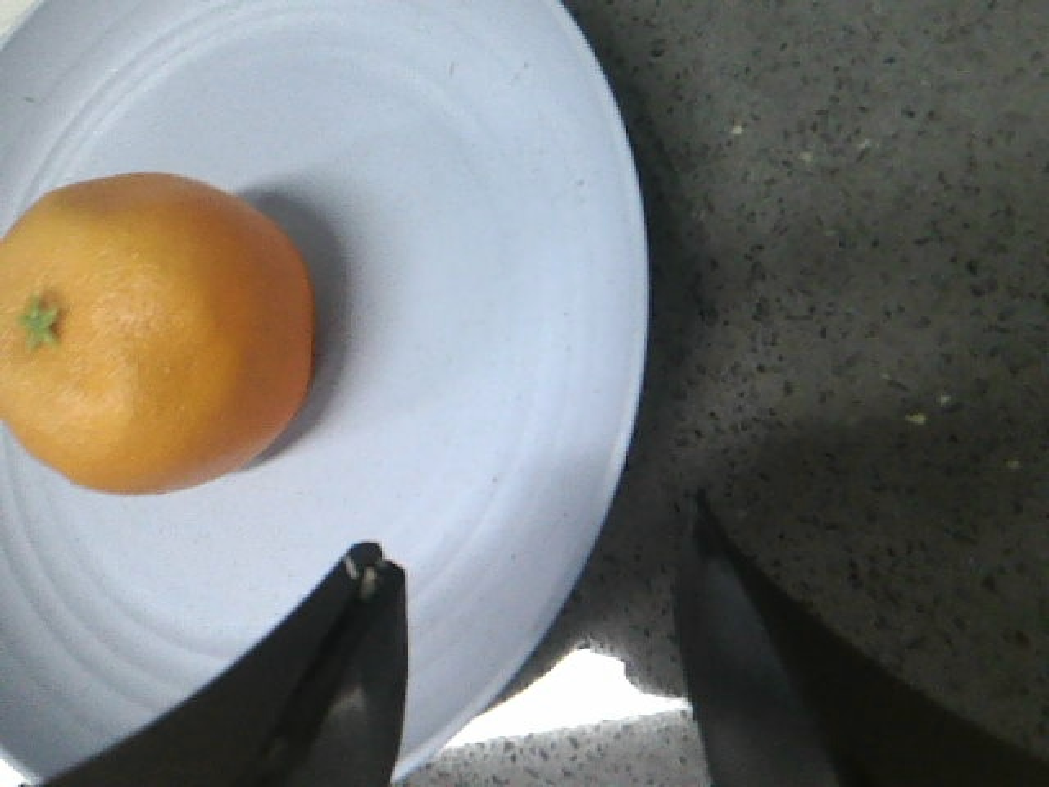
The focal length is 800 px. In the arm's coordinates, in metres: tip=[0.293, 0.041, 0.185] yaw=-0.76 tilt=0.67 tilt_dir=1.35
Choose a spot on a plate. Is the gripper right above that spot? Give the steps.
Plate: at (435, 146)
Going straight down, the gripper lands at: (656, 573)
Gap right in the picture ≈ -0.048 m
Gap up in the picture ≈ 0.107 m
Picture right, in the arm's axes = (cos(yaw), sin(yaw)) = (cos(-0.76), sin(-0.76)) = (0.725, -0.689)
Picture up, in the arm's axes = (-sin(yaw), cos(yaw)) = (0.689, 0.725)
Move = gap right × picture right + gap up × picture up = -0.048 × (0.725, -0.689) + 0.107 × (0.689, 0.725) = (0.039, 0.111) m
Goal = tip + move = (0.293, 0.041) + (0.039, 0.111) = (0.332, 0.152) m
Distance to move = √(0.039² + 0.111²) = 0.118 m
Lined up (within 0.02 m)? 0.118 ≥ 0.02, so no
